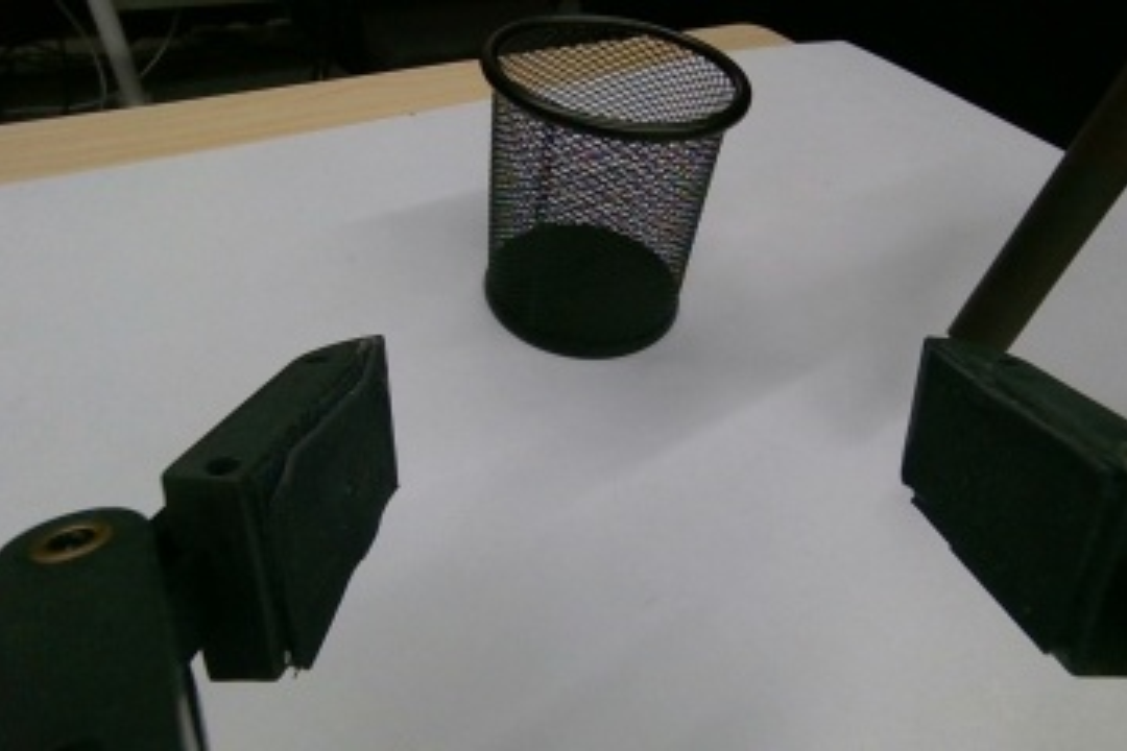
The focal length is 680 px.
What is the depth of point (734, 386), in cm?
26.6
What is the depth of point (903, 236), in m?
0.362
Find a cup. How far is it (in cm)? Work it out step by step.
Pixel: (618, 95)
Endpoints: (489, 186), (705, 186)
Span in the image = 705 − 489 = 216 px
True span ≈ 7.5 cm
Depth = focal length × true span / span in the image = 680 × 7.5 / 216 = 23.6 cm
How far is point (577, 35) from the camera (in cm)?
24.6
